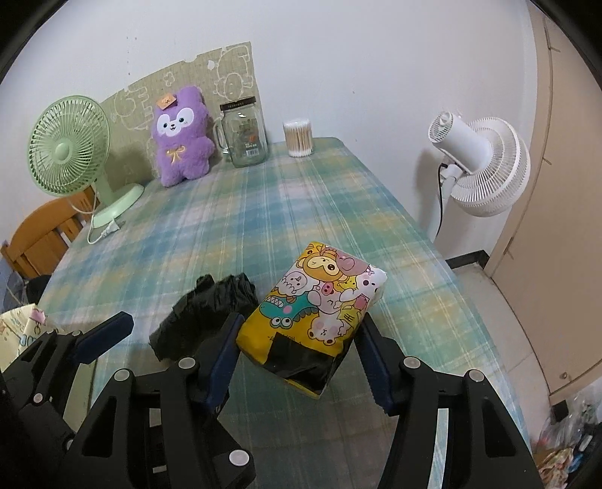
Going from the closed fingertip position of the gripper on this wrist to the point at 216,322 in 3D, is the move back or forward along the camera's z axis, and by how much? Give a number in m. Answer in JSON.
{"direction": "forward", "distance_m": 0.042}

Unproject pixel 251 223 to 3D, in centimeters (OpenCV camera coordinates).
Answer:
(-6.1, -4.6, 29.1)

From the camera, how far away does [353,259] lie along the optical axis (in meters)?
0.122

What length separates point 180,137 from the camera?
1.258 feet

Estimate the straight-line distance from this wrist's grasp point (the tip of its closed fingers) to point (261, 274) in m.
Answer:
0.106

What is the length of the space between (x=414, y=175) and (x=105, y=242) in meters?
0.829

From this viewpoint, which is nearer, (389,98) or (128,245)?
(128,245)

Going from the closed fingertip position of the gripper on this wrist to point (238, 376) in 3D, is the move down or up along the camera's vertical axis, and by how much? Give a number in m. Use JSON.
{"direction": "down", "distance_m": 0.052}

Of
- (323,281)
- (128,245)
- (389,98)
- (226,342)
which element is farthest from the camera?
(389,98)

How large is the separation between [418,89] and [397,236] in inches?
20.52

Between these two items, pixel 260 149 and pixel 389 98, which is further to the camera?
pixel 389 98

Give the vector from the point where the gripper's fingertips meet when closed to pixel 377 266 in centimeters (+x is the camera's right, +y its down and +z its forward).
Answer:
(7.4, -2.9, 8.4)

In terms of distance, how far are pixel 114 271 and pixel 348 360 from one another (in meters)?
0.334

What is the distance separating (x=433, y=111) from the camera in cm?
48.2

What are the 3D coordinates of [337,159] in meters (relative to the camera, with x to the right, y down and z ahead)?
(0.072, -0.187, 0.404)

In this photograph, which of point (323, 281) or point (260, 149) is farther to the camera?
point (260, 149)

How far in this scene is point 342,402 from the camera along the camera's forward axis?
0.134m

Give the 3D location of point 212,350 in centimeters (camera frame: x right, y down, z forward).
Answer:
(-3.5, 3.7, 8.4)

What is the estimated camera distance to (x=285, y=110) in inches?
18.41

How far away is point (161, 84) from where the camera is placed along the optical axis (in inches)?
13.90

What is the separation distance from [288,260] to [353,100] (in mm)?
477

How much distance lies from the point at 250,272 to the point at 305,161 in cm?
27.6

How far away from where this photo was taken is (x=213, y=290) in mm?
177

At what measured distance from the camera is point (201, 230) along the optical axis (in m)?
0.297

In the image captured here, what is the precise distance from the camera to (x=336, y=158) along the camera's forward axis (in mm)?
408

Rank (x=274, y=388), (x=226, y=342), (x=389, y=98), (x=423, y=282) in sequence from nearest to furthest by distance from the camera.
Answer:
(x=226, y=342), (x=274, y=388), (x=423, y=282), (x=389, y=98)

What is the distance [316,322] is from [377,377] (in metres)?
0.038
